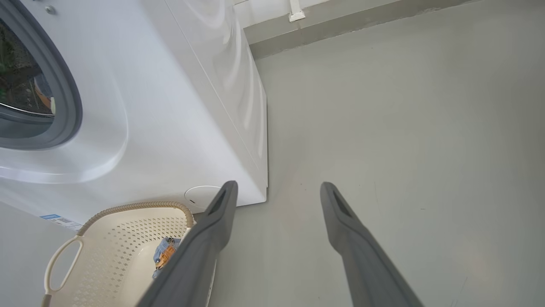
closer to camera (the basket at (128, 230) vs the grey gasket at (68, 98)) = grey gasket
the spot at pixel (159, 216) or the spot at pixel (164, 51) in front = spot at pixel (164, 51)
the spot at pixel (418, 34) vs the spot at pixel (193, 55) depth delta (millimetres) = 476
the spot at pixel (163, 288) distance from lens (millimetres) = 56
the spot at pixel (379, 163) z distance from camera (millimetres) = 472
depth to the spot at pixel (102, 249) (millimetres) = 453
